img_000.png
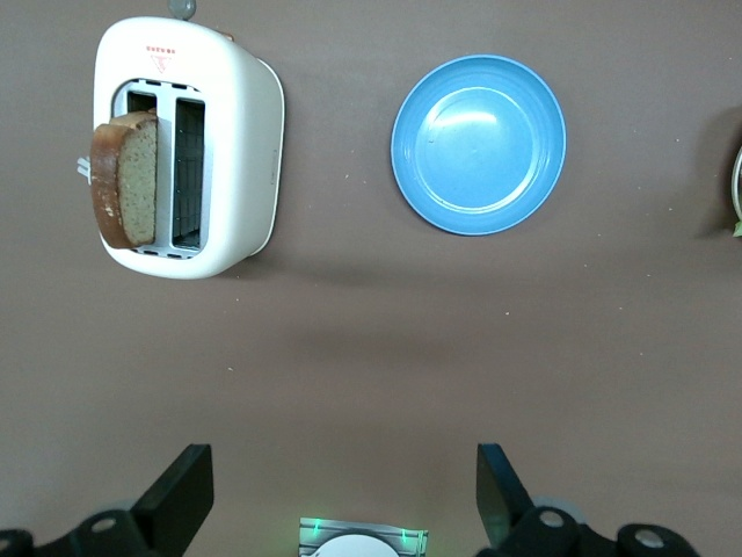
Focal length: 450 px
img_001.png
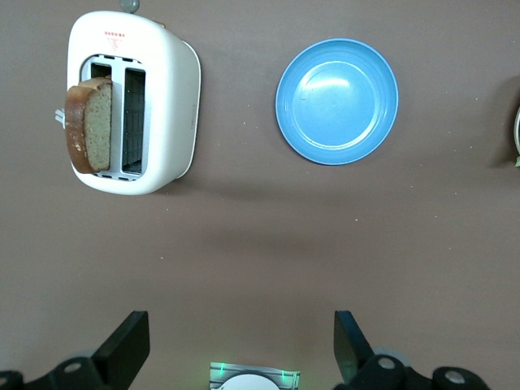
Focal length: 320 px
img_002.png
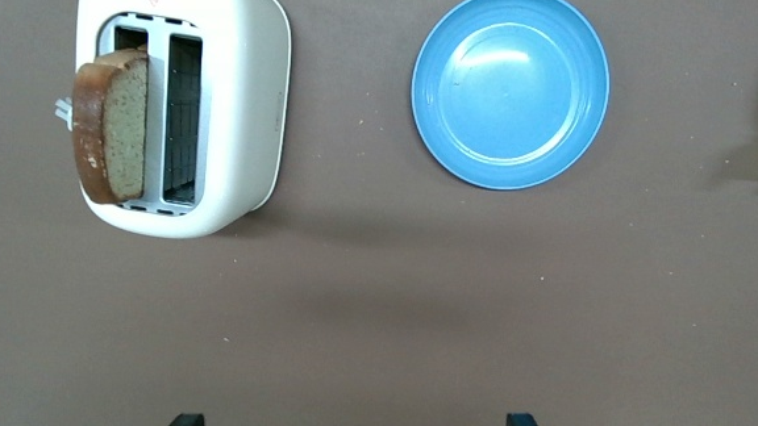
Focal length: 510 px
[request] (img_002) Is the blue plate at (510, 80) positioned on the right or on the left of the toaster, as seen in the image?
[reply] right
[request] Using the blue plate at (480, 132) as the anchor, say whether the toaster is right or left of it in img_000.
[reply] left
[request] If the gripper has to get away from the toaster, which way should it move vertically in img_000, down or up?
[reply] down
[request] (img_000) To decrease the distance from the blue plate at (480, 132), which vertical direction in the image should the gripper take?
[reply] up
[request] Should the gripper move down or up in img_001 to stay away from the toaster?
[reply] down
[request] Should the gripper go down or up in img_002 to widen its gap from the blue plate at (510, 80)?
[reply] down
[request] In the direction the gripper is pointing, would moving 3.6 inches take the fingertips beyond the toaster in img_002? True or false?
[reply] false
